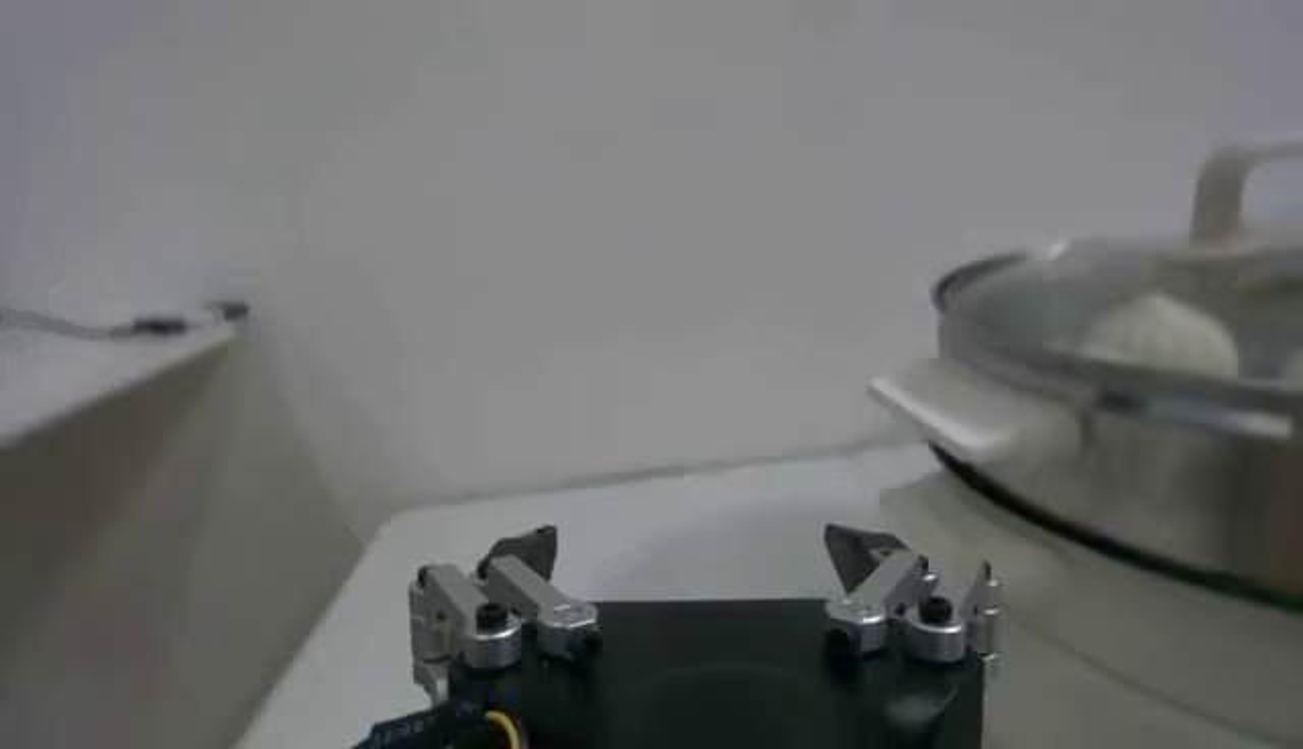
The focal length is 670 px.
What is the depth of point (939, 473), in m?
0.32
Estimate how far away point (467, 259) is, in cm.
60.8
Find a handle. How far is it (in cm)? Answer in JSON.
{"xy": [992, 424], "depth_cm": 24.8}
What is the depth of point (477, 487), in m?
0.67
